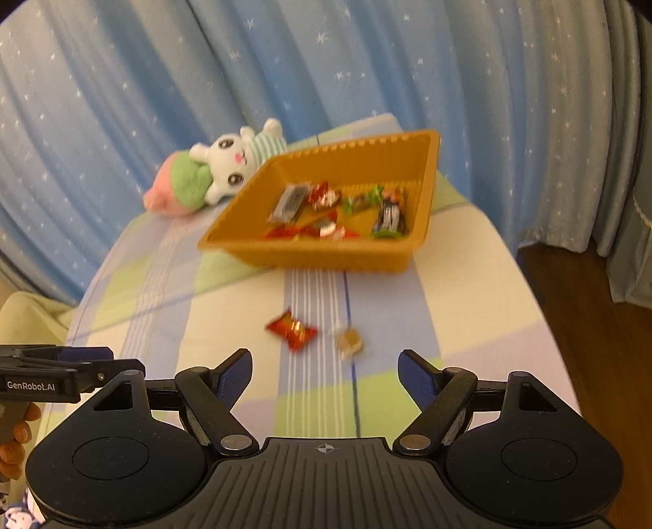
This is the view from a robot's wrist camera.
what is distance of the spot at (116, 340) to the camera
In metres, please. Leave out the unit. 0.420
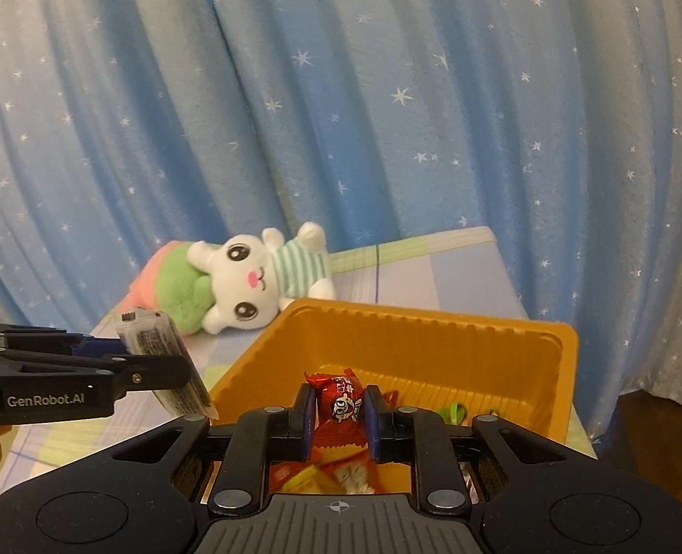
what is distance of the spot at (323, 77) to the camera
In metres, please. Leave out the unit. 0.552
